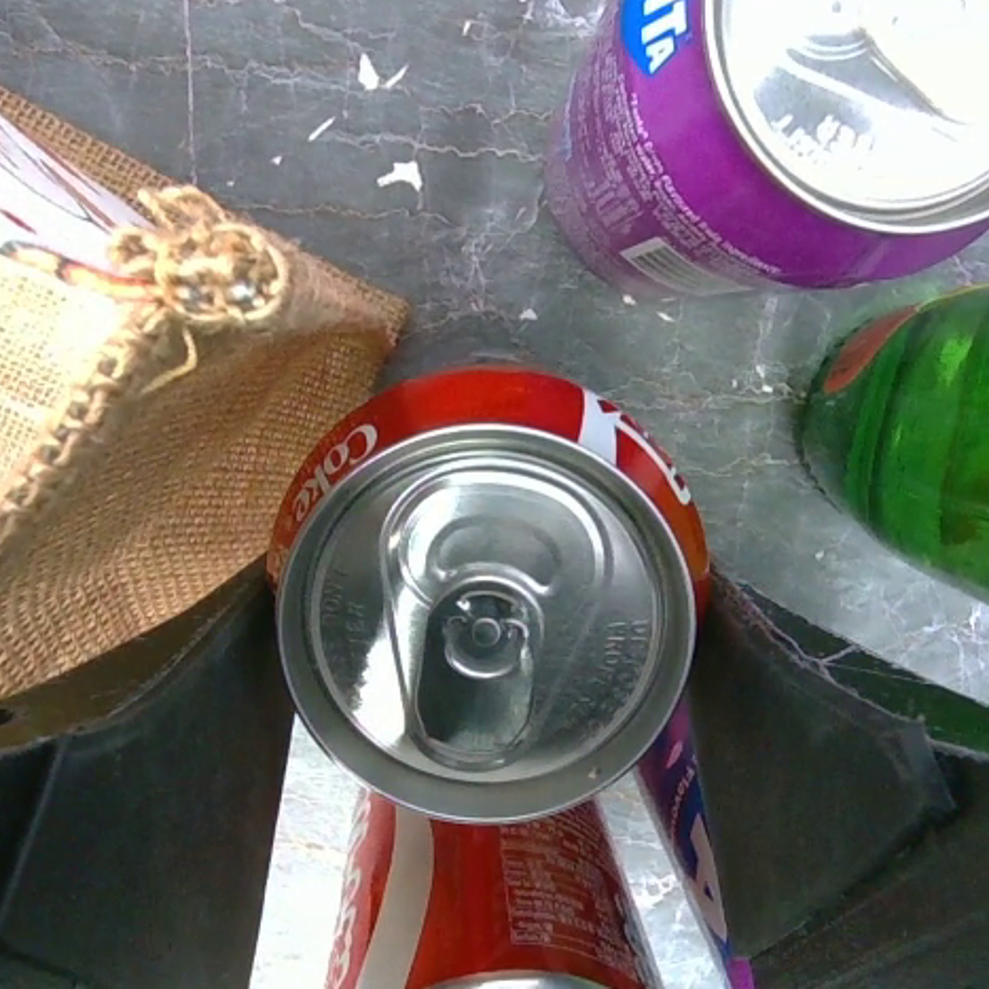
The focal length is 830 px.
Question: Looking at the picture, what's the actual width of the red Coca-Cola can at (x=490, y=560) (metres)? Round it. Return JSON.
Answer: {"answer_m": 0.06}

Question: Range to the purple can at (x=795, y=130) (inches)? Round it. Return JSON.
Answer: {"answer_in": 4}

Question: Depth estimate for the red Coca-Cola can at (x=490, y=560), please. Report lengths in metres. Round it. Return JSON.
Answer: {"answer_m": 0.11}

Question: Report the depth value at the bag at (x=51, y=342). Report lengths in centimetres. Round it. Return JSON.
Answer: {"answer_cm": 20}

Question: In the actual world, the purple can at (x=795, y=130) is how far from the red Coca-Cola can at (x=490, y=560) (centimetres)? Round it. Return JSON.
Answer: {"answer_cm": 7}

